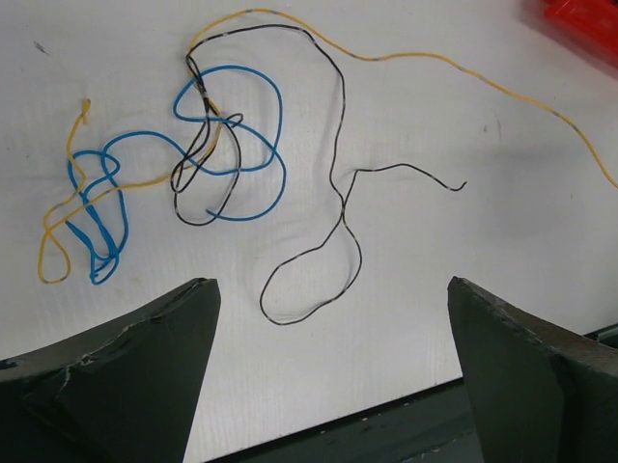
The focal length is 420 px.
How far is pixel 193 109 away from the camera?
0.800 feet

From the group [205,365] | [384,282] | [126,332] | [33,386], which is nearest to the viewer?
[33,386]

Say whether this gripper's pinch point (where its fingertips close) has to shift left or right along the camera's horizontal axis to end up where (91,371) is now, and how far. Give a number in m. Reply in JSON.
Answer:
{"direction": "left", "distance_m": 0.047}

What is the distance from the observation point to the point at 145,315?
0.10m

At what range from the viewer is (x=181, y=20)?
9.10 inches

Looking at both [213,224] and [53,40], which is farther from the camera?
[213,224]

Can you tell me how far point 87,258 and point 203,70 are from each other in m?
0.12

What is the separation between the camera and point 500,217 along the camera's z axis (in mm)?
363

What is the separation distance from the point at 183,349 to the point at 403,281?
0.797 ft

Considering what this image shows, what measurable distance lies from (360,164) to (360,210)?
3.3 cm

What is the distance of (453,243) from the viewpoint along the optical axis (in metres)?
0.35

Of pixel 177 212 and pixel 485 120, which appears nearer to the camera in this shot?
pixel 177 212

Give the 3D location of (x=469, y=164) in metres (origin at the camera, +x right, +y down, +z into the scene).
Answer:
(0.132, -0.055, 0.335)

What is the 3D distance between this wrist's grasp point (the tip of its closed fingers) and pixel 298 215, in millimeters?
140

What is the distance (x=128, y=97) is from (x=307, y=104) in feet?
0.34

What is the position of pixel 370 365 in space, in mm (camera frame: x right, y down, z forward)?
(51, 110, 341)

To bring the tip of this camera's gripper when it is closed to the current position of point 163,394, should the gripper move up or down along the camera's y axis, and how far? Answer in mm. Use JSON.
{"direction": "down", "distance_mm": 20}

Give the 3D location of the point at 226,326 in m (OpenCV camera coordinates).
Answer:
(-0.054, 0.063, 0.282)

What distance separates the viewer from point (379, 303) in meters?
0.33

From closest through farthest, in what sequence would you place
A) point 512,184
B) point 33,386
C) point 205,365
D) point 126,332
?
point 33,386
point 126,332
point 205,365
point 512,184

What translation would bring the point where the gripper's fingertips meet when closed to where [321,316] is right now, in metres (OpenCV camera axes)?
(0.001, 0.043, 0.162)

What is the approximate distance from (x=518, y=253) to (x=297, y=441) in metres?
0.26

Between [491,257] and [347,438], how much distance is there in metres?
0.20

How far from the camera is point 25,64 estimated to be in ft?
0.69

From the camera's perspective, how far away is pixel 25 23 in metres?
0.21

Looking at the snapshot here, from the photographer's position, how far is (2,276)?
0.742 feet

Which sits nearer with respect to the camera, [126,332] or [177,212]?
[126,332]
